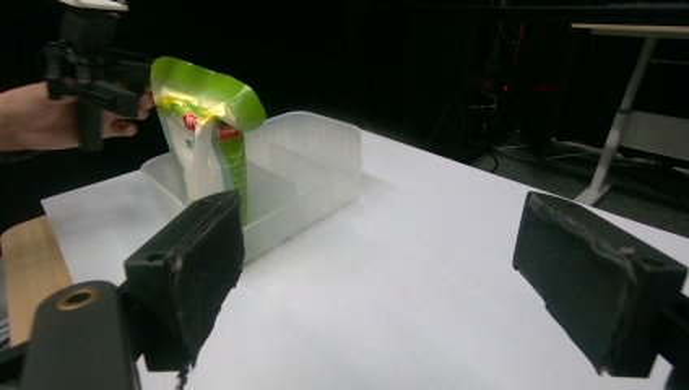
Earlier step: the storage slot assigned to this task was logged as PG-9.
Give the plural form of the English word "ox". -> Oxen
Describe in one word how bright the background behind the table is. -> Dark
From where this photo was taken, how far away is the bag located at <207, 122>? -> 31.3 centimetres
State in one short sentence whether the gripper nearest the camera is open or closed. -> The gripper is open, with a wide gap between its jaws.
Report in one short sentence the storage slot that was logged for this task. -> The logged storage slot was PG-9.
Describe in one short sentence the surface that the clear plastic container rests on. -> It rests on a flat white tabletop surface.
